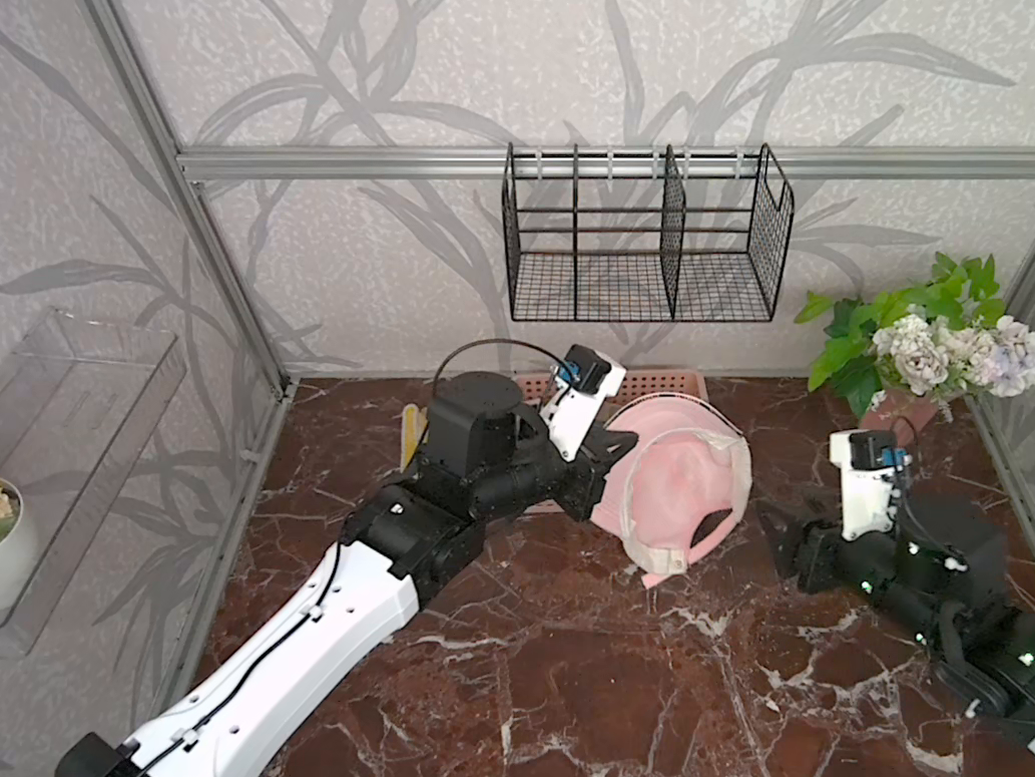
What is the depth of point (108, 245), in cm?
86.1
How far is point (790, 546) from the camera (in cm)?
64.1
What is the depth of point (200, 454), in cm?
106.5
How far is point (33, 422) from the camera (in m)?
0.747
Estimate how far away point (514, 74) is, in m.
0.901
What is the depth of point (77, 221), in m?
0.810
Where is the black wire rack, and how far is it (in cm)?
(593, 236), 107.5 cm
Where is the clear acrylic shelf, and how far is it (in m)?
(68, 415), 0.753 m
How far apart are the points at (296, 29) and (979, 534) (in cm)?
88.4
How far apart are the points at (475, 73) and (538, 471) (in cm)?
56.0
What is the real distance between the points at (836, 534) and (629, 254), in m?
0.638
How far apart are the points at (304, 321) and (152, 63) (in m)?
0.405
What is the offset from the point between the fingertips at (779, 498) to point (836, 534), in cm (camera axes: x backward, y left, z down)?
10.1, -2.3, 2.2
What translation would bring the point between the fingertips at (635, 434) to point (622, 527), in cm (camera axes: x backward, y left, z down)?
-7.4, 1.0, 9.9
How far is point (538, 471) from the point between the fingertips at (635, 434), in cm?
13.2
